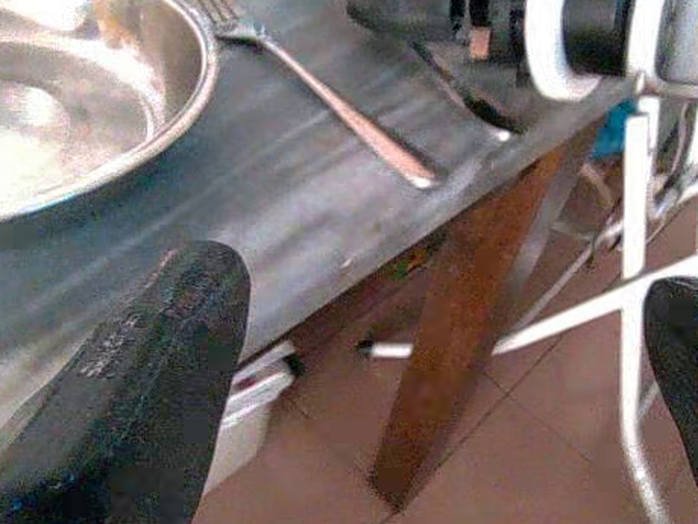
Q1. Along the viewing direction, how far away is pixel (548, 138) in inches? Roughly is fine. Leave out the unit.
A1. 10

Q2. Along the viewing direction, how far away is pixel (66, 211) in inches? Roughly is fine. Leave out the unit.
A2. 7

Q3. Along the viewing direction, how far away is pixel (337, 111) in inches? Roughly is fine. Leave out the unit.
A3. 10

